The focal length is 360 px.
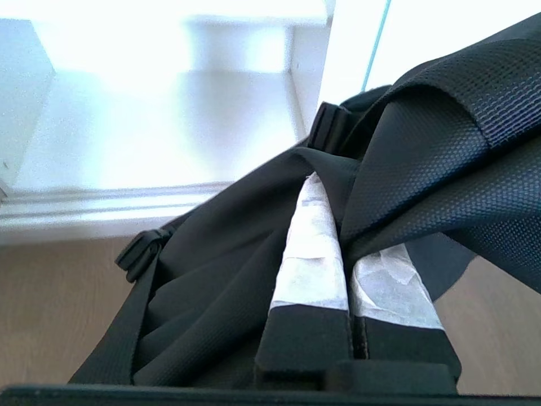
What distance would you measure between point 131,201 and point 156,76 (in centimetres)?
46.6

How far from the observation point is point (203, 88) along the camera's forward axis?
1260 millimetres

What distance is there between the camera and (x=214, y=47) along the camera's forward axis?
3.682 feet

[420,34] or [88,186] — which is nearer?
[420,34]

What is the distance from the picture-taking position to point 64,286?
2.992ft

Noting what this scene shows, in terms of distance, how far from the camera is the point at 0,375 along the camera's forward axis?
2.585 feet

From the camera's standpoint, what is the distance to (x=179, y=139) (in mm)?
1137

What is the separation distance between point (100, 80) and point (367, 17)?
970 millimetres

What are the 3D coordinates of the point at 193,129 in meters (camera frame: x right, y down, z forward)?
(-0.240, -0.229, 1.168)

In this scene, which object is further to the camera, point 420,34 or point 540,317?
point 540,317

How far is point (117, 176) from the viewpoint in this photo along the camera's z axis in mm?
1035

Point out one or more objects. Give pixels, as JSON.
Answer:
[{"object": "bag", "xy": [505, 170]}]

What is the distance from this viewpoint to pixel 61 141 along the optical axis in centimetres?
110.1

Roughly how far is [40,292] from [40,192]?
10.26 inches

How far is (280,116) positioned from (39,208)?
0.73m

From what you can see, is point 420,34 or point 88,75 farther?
point 88,75

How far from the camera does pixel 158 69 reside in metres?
1.17

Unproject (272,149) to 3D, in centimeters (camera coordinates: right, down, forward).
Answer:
(0.8, -16.6, 112.7)
